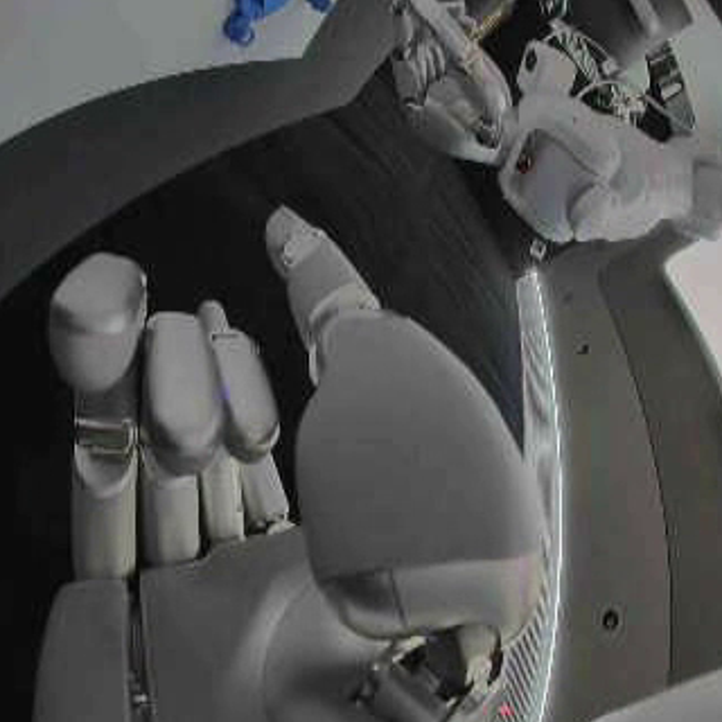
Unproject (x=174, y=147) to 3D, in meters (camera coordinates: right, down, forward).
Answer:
(-0.187, -0.183, 0.247)

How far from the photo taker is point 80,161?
141mm

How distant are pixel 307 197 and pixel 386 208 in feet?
1.55

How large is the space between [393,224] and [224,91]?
1.15 metres

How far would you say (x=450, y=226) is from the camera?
1.83 meters

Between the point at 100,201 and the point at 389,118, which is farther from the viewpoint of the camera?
the point at 389,118

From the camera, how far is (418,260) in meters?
1.43

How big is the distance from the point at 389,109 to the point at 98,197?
184.2 centimetres

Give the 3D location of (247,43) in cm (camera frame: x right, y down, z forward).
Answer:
(-7.9, -20.4, 17.9)

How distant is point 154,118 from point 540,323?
3.00 metres

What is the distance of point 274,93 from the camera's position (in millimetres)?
343

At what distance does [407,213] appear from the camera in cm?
145.2

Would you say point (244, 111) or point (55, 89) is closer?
point (55, 89)

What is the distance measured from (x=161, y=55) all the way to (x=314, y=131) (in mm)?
1087

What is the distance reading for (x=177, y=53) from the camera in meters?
0.15

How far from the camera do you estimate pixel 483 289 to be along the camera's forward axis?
6.743ft

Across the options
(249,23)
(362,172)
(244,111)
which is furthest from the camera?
(362,172)

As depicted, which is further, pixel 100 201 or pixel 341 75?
pixel 341 75

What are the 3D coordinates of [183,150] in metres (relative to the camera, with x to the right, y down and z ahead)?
(-0.187, -0.191, 0.265)

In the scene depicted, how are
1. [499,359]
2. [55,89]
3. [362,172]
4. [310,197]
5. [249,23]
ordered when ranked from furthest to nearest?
[499,359]
[362,172]
[310,197]
[249,23]
[55,89]

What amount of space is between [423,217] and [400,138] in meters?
0.43

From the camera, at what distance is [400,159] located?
5.055ft

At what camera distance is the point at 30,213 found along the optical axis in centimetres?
12.1
